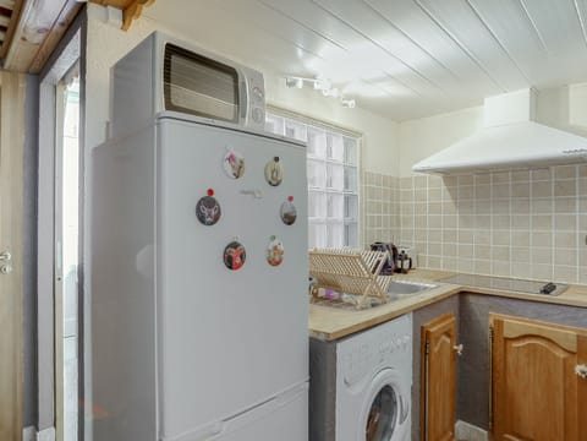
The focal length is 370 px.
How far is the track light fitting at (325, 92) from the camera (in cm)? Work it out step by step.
Endpoints: (285, 78), (356, 102)
Real size ≈ 41.8 cm
Size in pixels = √((356 − 285)² + (102 − 78)²) = 75 px
Distance from the camera = focal length × real size ÷ size in pixels = 370 × 41.8 ÷ 75 = 206.2 cm
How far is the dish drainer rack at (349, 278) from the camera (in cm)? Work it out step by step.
Endpoints: (310, 277), (391, 277)
Real size ≈ 36.7 cm
Size in pixels = 391 − 310 = 81 px
Distance from the camera = focal length × real size ÷ size in pixels = 370 × 36.7 ÷ 81 = 167.6 cm
